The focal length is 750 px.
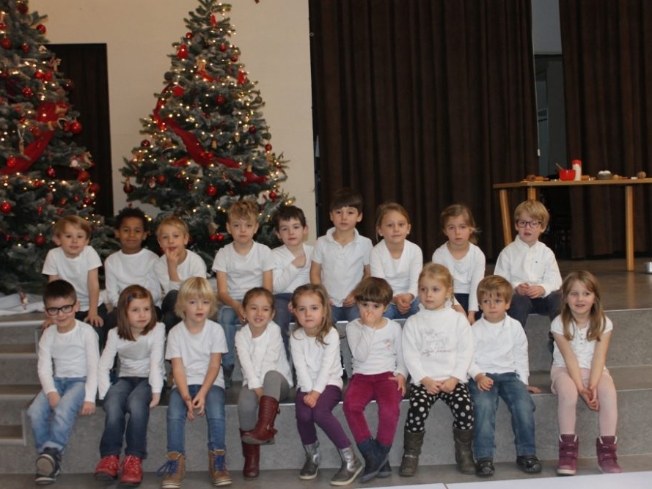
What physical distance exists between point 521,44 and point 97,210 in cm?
458

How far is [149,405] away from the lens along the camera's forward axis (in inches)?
145

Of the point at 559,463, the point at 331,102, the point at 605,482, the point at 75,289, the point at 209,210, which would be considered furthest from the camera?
the point at 331,102

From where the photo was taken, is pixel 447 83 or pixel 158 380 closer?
pixel 158 380

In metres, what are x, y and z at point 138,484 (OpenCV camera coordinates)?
(-0.87, 1.12, 3.50)

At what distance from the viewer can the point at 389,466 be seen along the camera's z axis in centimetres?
357

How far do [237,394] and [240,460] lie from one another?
382 mm

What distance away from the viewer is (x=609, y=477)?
1.88m

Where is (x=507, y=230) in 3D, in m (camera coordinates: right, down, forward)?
(1.50, -0.12, 6.27)

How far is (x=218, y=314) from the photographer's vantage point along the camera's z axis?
419 cm

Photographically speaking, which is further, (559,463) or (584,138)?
(584,138)

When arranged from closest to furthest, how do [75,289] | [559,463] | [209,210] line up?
1. [559,463]
2. [75,289]
3. [209,210]

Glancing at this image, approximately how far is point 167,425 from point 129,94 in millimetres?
4433

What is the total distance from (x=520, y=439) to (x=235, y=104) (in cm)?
350

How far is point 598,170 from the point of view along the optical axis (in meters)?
7.92

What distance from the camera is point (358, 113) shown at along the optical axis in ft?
24.9

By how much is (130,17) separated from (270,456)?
497cm

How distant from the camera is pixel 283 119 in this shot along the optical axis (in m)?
7.43

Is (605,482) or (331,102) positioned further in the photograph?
(331,102)

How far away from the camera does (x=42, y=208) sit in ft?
17.8

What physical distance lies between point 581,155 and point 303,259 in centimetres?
460

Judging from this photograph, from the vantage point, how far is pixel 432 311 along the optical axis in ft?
12.3

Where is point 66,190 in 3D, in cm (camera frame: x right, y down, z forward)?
(-195, -40, 562)
